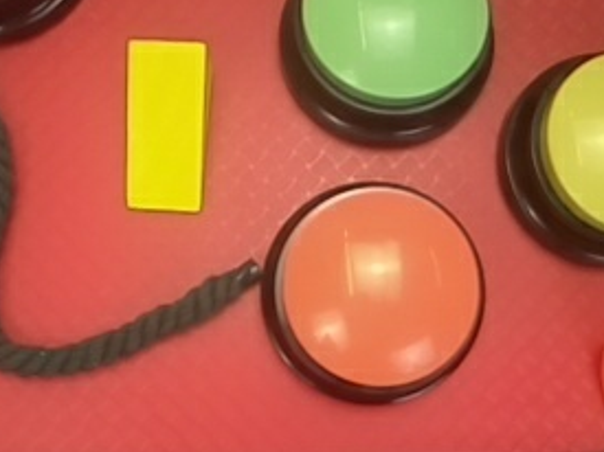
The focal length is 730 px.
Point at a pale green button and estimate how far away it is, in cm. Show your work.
Position in the image: (389, 18)
Edge pixels: (302, 14), (488, 14)
Size in pixels = 488 − 302 = 186 px
Real size ≈ 7.1 cm
Depth = focal length × real size / size in pixels = 730 × 7.1 / 186 = 27.9 cm
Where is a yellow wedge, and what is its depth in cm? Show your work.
Position in the image: (168, 121)
Edge pixels: (166, 40), (166, 211)
Size in pixels = 211 − 40 = 171 px
Real size ≈ 6.6 cm
Depth = focal length × real size / size in pixels = 730 × 6.6 / 171 = 28.2 cm
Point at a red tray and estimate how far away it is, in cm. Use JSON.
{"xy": [291, 442], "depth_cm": 28.9}
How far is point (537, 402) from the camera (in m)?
0.291
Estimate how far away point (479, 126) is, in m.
0.300
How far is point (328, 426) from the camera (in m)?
0.289
